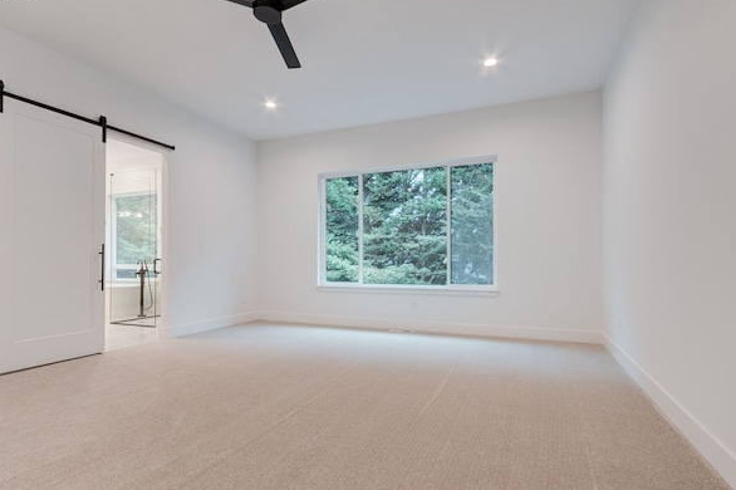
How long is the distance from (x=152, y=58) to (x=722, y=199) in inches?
177

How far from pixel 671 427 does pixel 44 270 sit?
4951 millimetres

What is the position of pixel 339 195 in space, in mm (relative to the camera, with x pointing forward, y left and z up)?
(5807, 436, 775)

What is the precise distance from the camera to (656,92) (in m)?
2.45

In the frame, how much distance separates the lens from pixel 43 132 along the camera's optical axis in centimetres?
348

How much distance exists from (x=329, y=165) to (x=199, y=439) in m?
4.35

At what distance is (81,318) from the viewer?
372 centimetres

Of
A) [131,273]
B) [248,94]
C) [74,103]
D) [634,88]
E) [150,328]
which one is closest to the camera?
[634,88]

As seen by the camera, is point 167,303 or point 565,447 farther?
point 167,303

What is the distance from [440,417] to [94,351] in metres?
3.60

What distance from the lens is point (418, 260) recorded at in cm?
525

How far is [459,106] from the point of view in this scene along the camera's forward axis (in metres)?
4.71

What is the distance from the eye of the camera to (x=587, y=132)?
4257 mm

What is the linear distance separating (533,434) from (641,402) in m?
1.02

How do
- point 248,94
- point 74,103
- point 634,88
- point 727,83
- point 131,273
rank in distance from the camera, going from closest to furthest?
point 727,83 < point 634,88 < point 74,103 < point 248,94 < point 131,273

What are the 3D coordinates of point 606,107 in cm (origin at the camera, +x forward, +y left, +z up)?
(398, -260, 150)

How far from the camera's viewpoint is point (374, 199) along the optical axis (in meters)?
5.60

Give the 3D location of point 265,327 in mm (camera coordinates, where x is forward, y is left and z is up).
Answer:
(5313, 1460, -1180)

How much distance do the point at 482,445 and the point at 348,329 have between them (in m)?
3.39

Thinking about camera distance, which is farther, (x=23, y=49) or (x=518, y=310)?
(x=518, y=310)

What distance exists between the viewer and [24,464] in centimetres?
173

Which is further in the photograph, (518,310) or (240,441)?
(518,310)

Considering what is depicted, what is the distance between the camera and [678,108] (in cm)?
209
